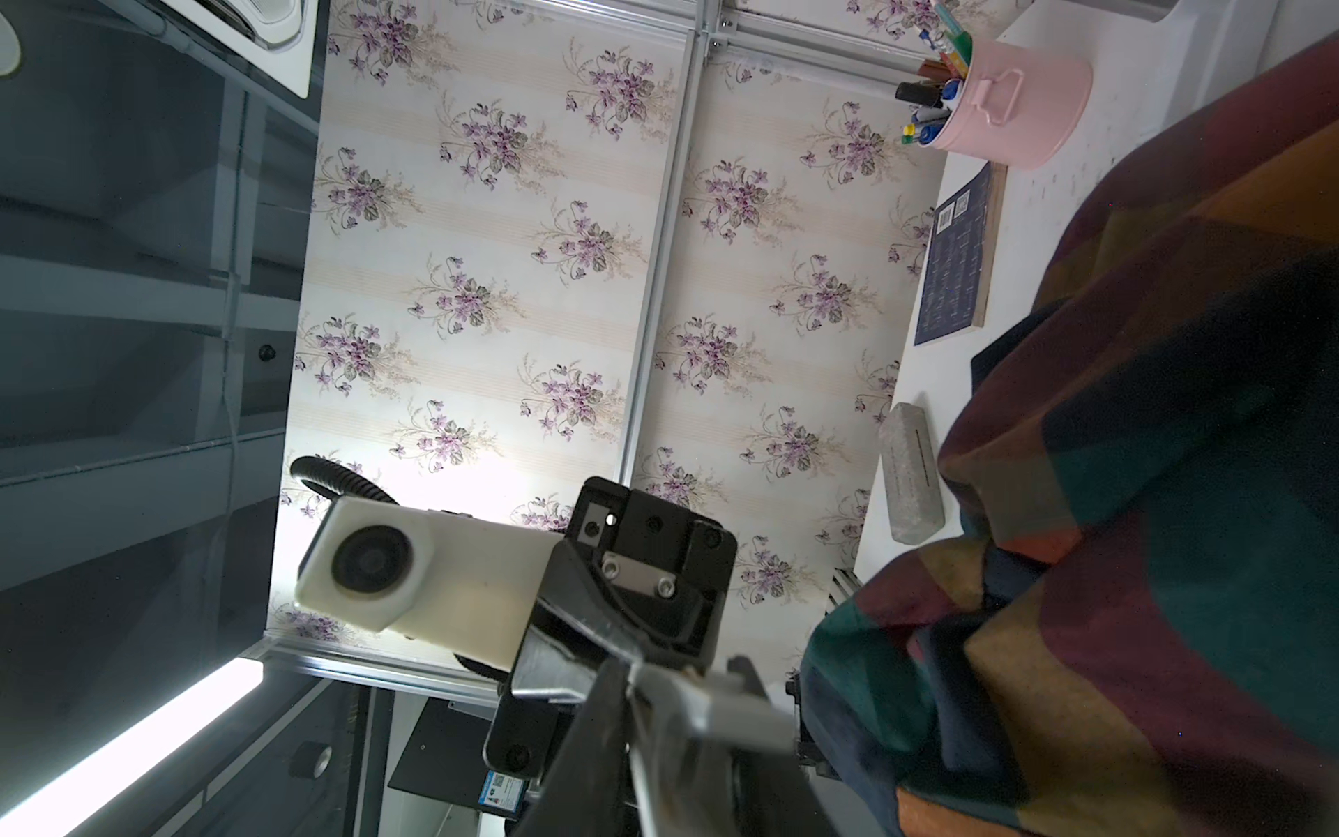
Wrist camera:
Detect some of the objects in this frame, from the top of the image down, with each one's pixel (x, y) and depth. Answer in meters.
1. pen: [916, 93]; 0.465 m
2. pink pencil bucket: [1017, 107]; 0.439 m
3. dark blue calendar: [959, 256]; 0.575 m

